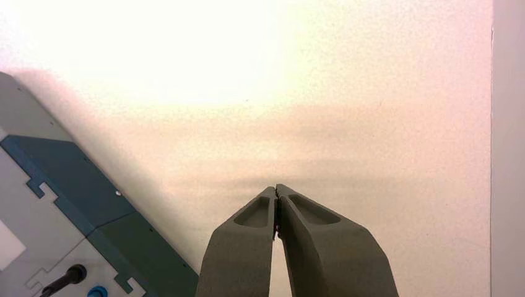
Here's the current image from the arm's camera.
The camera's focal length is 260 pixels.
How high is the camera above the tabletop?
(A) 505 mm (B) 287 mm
(B) 287 mm

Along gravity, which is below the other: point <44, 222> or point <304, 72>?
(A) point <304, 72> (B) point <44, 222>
(A) point <304, 72>

